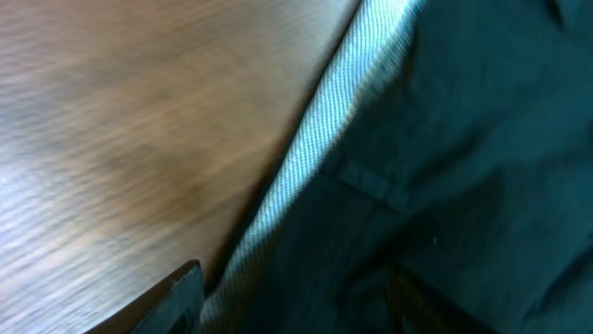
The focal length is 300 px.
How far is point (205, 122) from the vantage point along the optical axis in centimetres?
10.5

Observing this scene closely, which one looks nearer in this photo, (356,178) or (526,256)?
(356,178)

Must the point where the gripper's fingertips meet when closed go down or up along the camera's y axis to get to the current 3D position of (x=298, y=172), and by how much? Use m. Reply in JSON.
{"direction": "up", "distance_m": 0.032}

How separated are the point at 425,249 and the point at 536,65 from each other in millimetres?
124

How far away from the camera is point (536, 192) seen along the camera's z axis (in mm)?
172

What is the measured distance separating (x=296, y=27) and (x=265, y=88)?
2.6 cm

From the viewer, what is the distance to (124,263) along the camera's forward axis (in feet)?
0.342

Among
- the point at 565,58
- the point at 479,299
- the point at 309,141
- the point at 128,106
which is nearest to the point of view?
the point at 128,106

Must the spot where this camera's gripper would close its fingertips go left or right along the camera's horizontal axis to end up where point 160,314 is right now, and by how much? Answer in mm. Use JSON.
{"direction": "left", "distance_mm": 29}

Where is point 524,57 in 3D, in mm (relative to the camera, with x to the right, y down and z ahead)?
(127, -61, 165)

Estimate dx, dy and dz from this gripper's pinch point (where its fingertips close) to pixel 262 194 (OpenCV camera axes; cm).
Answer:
(-1.3, -2.3, 2.7)

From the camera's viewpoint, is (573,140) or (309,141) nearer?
(309,141)

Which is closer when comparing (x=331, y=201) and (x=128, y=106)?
(x=128, y=106)

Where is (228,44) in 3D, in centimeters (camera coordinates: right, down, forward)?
(-2.3, -4.2, 10.2)

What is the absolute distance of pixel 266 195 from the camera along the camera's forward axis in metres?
0.121

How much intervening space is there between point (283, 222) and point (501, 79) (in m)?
0.140

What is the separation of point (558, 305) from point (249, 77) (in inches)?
8.76

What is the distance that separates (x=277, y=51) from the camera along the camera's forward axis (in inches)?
4.36

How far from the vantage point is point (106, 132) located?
3.63 inches

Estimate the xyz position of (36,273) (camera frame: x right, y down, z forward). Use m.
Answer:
(-0.081, 0.033, 0.093)

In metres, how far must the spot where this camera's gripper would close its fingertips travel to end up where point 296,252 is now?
0.032

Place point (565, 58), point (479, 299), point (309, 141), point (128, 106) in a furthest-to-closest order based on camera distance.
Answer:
point (565, 58), point (479, 299), point (309, 141), point (128, 106)

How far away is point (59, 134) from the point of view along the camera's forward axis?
0.286 feet

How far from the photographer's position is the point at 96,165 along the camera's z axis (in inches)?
3.67

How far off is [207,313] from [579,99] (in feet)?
0.794

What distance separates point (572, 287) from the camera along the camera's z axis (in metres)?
0.184

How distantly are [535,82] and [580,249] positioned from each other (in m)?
0.109
